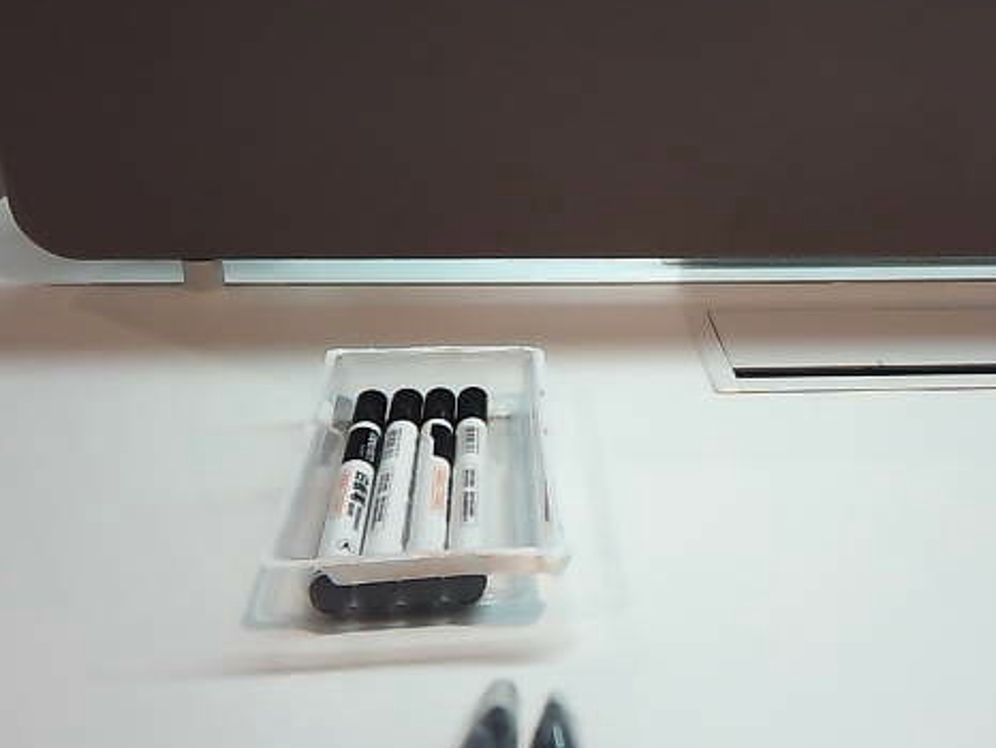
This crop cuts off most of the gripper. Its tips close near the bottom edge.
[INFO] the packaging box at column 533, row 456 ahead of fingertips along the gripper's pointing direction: 28 cm.
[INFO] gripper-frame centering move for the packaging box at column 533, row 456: Left: 3 cm, down: 16 cm.
